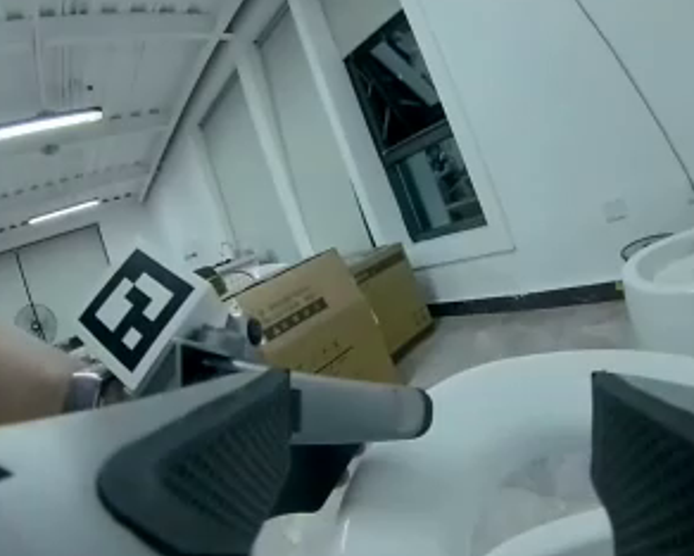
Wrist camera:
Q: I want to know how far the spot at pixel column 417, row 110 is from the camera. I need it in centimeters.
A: Estimated at 201.3cm.
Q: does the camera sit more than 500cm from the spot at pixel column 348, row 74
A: No.
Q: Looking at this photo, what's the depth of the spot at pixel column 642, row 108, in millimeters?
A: I'd estimate 939mm.
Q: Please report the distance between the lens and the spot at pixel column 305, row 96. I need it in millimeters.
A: Roughly 2579mm.
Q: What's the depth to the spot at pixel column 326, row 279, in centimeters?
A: Depth: 142.2cm.
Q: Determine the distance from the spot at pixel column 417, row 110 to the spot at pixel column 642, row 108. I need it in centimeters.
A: 134.0cm or so.
